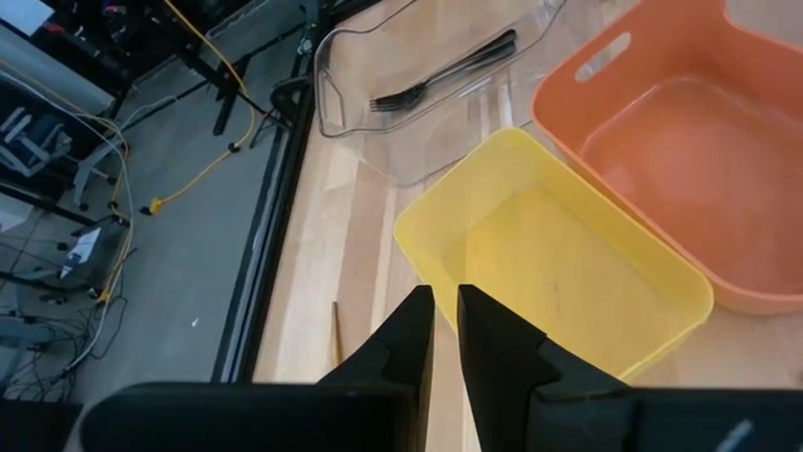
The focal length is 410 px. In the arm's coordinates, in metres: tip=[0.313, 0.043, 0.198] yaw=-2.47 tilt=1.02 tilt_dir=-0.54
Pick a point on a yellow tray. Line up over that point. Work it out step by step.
Yellow tray: at (511, 230)
Spot straight below the gripper: (583, 410)
Gap right in the picture ≈ -0.025 m
Gap up in the picture ≈ 0.144 m
Picture right, in the arm's axes = (cos(yaw), sin(yaw)) = (cos(-2.47), sin(-2.47)) = (-0.783, -0.622)
Picture up, in the arm's axes = (-sin(yaw), cos(yaw)) = (0.622, -0.783)
Move = gap right · picture right + gap up · picture up = -0.025 · (-0.783, -0.622) + 0.144 · (0.622, -0.783) = (0.109, -0.097) m
Goal = tip + move = (0.313, 0.043) + (0.109, -0.097) = (0.422, -0.054) m
Distance to move = √(0.109² + (-0.097)²) = 0.146 m
Lined up already (within 0.02 m)? 0.146 ≥ 0.02, so no
